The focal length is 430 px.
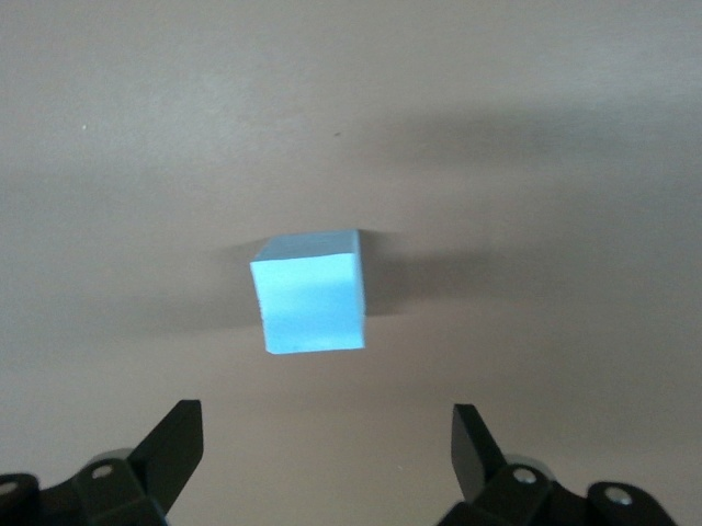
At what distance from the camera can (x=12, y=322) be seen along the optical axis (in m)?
0.319

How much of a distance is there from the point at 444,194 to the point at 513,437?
0.203 meters

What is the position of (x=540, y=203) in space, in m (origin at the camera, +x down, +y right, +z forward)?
(-0.043, 0.124, 0.282)

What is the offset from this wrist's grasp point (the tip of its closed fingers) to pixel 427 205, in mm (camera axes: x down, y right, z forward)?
(-104, 59, 120)

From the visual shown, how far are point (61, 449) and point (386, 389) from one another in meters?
0.277

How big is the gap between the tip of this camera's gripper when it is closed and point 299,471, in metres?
0.219

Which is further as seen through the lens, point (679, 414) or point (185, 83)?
point (679, 414)

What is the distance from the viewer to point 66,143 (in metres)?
0.279

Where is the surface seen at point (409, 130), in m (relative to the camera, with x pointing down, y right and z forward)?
(-0.087, 0.035, 0.271)

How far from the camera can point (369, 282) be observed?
11.87 inches

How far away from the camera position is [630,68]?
0.256 meters

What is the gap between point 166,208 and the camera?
290 millimetres

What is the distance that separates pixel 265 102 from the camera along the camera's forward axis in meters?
0.268

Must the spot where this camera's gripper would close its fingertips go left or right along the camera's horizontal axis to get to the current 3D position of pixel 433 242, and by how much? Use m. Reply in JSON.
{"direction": "right", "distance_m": 0.065}

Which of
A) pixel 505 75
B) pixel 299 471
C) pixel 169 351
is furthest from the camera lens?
pixel 299 471

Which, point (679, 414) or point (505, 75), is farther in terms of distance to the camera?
point (679, 414)

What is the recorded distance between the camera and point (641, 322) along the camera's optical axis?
30.4 centimetres

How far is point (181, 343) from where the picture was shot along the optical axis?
32.0 cm

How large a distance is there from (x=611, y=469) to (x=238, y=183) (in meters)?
0.366

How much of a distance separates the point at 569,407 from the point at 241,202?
0.289m

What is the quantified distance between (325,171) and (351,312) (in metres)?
0.097

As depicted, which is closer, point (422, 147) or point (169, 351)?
point (422, 147)

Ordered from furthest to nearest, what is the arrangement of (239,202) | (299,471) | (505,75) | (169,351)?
(299,471), (169,351), (239,202), (505,75)

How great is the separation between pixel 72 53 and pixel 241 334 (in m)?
0.212

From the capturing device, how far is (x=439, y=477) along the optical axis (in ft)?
1.147

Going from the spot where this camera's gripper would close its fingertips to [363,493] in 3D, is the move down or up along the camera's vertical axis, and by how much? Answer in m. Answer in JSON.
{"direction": "down", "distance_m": 0.129}

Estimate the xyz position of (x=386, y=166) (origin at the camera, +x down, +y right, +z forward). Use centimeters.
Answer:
(-6.6, 2.1, 27.8)
